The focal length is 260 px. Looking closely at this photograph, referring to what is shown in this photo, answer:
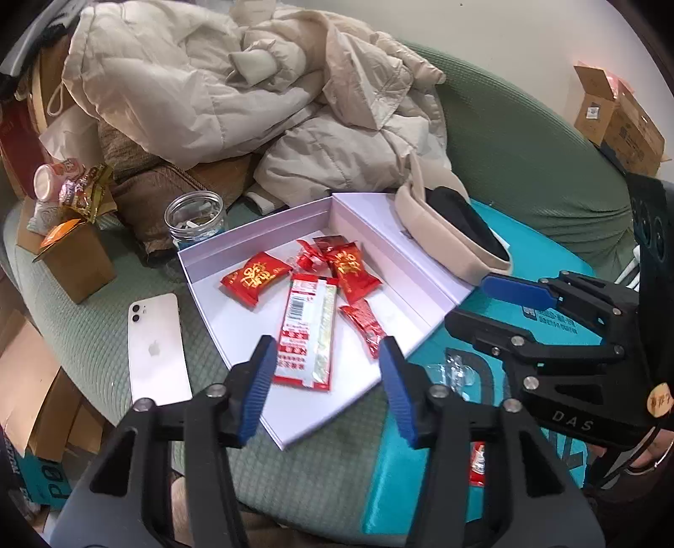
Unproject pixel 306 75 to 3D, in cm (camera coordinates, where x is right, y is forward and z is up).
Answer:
(-4.0, 36.1, 34.4)

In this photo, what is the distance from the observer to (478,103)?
0.42m

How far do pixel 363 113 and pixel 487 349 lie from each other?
0.39 m

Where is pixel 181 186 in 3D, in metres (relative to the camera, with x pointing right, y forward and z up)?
(-0.206, 0.307, 0.118)

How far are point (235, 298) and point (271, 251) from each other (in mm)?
88

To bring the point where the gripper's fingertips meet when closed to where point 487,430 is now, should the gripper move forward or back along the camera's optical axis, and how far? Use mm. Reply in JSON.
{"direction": "back", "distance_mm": 69}

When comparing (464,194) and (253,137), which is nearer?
(253,137)

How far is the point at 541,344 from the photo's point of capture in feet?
0.28

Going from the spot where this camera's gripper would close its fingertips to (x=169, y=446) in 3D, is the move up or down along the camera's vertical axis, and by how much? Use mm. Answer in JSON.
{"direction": "down", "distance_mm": 27}

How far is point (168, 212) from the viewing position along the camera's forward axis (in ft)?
0.87

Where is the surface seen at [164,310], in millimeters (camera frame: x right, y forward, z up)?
(-191, 256, -46)

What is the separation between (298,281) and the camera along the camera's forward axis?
30.8cm

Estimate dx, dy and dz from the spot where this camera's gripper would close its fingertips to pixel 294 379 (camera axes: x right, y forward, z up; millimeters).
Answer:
(-33, 103, -70)

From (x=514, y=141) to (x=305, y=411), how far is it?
675 mm

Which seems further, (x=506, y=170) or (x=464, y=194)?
(x=506, y=170)

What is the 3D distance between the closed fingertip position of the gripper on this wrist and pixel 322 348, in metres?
0.13

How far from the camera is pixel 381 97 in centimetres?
42.8

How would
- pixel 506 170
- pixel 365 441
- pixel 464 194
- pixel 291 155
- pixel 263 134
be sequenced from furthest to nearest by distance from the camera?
pixel 506 170 → pixel 464 194 → pixel 291 155 → pixel 263 134 → pixel 365 441

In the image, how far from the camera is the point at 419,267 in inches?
11.19

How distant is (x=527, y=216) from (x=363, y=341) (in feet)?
1.99

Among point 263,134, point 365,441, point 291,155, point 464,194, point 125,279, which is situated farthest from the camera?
point 464,194

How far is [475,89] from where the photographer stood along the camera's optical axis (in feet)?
1.32

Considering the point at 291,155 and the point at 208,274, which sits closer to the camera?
the point at 208,274

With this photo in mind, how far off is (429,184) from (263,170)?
27.9 centimetres

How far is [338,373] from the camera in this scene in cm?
24.9

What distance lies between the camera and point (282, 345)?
0.825ft

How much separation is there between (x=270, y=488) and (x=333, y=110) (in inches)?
20.05
